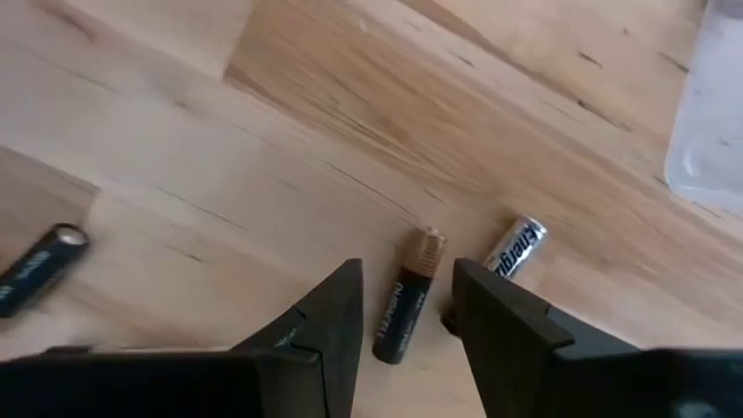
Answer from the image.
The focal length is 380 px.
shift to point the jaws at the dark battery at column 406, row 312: Left: 2 mm, down: 16 mm
